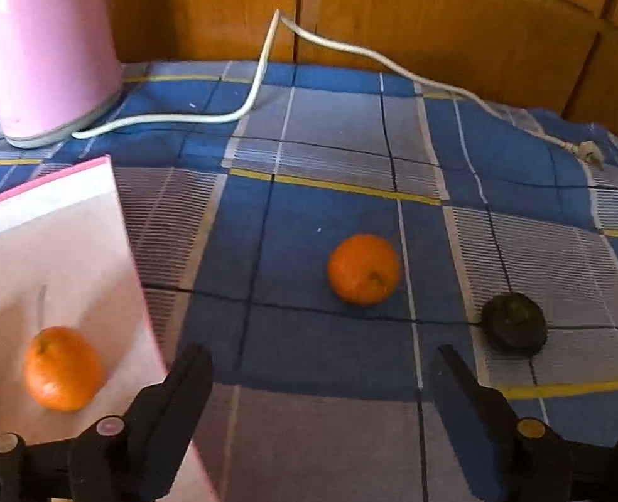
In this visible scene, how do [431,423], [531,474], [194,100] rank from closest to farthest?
[531,474], [431,423], [194,100]

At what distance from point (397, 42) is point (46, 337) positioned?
454 millimetres

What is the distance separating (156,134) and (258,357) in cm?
22.1

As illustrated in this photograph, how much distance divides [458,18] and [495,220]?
0.270m

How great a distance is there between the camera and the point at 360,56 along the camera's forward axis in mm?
415

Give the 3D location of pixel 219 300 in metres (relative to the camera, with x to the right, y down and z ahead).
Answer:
(-0.050, 0.028, 0.213)

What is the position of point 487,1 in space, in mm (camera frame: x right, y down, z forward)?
(210, -296, 352)

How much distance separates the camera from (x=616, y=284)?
252 millimetres

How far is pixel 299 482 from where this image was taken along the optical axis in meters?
0.153

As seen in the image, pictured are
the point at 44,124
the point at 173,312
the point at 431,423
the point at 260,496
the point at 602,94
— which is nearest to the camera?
the point at 260,496

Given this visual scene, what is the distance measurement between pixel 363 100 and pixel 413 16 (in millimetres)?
135

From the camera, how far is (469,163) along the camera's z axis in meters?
0.331

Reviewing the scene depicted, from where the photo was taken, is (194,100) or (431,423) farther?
(194,100)

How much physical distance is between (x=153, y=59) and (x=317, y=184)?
32.7 cm

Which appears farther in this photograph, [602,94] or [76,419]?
[602,94]

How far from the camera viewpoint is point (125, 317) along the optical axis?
0.194m

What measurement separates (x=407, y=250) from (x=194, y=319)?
0.145m

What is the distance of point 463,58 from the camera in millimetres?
413

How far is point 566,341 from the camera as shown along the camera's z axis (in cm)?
21.5

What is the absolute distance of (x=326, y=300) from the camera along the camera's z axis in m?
0.222

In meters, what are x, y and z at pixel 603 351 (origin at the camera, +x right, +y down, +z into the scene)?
(0.210, 0.073, 0.210)

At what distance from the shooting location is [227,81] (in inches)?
14.88

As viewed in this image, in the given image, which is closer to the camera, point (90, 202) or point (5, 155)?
point (90, 202)
